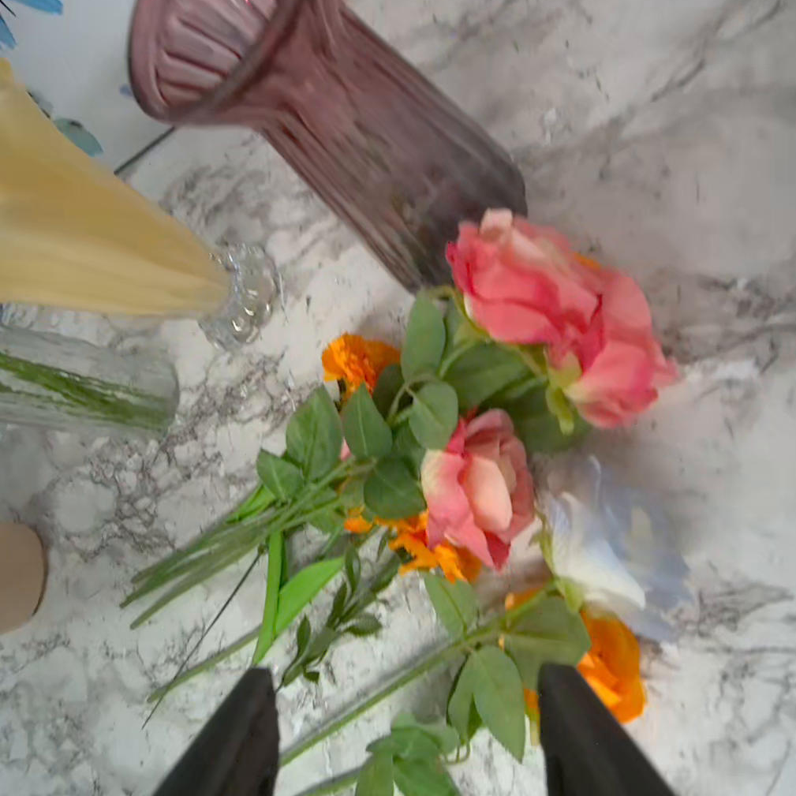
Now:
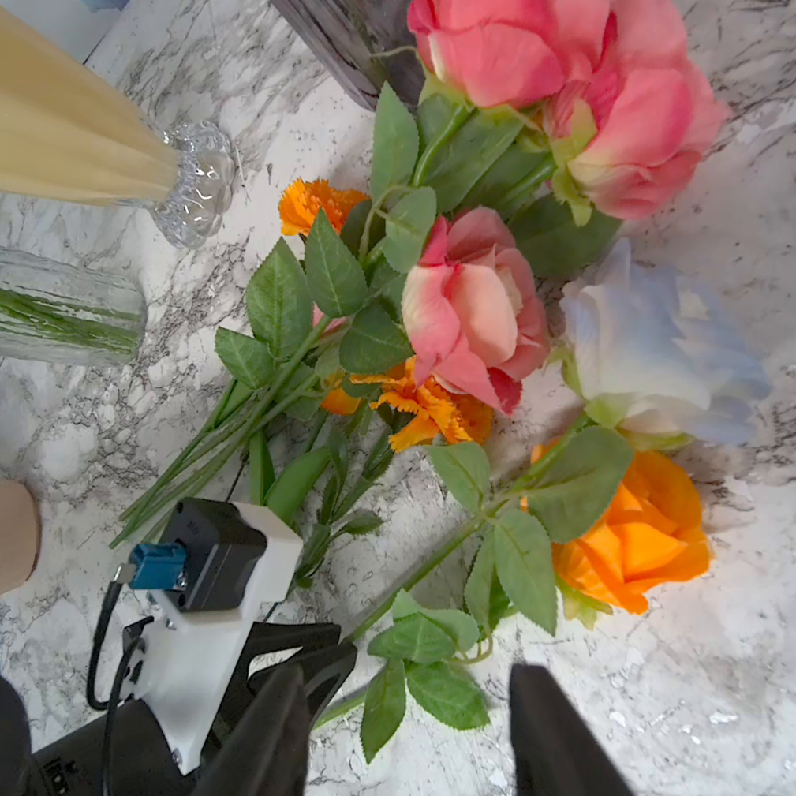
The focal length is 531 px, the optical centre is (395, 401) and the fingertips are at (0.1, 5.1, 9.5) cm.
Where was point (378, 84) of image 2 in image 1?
[415, 281]
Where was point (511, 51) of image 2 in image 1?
[523, 320]
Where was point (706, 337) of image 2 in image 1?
[646, 559]
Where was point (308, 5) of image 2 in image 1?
[365, 226]
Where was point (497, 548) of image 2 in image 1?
[476, 675]
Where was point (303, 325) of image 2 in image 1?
[332, 455]
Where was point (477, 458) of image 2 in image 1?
[466, 595]
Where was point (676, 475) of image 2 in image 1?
[623, 633]
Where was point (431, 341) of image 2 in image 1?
[443, 509]
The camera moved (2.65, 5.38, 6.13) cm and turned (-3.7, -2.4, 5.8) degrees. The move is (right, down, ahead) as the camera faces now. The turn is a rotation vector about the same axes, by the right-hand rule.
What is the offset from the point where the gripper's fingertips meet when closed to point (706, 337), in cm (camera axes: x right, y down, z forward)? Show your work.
In image 1: (646, 559)
Lens distortion: small, but non-square pixels can throw off triangulation
Estimated depth ≈ 16.5 cm
Right of the camera ≈ 9.7 cm
Down from the camera ≈ -1.8 cm
Offset = (right, down, depth) − fingertips = (9.7, -1.8, 16.5) − (0.1, 5.1, 9.5) = (9.6, -6.9, 7.0) cm
Between the fingers? no
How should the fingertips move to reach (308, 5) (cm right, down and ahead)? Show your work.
In image 1: (365, 226)
Lens distortion: small
Without the rotation = (365, 226) rotated by (3.7, 2.4, -5.8) degrees = (367, 191)
Disparity in y = 191 − 5 = 186 px
Pixels from centre = 191 − 401 = -210 px
Depth = (focal length × move down − pixels from centre × move ahead) / disparity = (531 × 5.38 − (-210) × 6.13) / 186 = (2856.78 − (-1287.3)) / 186 = 4144.08 / 186 = 22.3 cm
Right of the camera ≈ -3.7 cm
Down from the camera ≈ -15.5 cm
Offset = (right, down, depth) − fingertips = (-3.7, -15.5, 22.3) − (0.1, 5.1, 9.5) = (-3.8, -20.6, 12.8) cm
Between the fingers? no
